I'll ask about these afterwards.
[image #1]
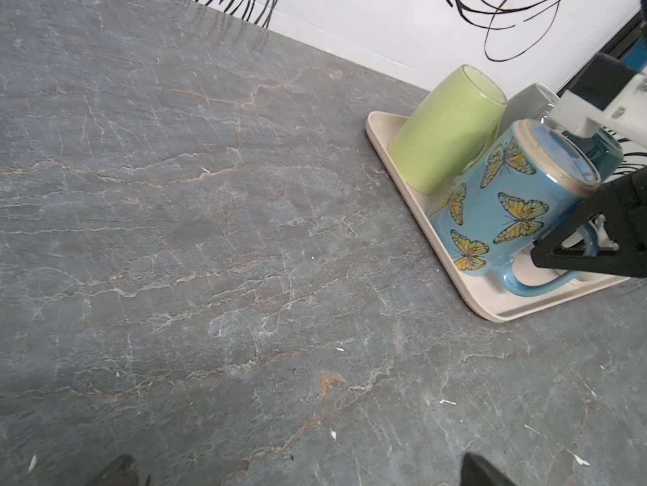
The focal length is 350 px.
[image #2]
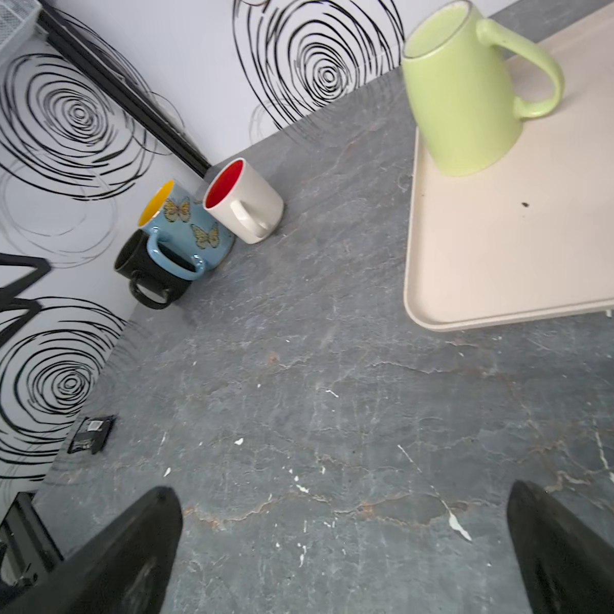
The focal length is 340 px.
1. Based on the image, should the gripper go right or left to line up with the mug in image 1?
right
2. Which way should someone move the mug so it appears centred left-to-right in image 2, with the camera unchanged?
left
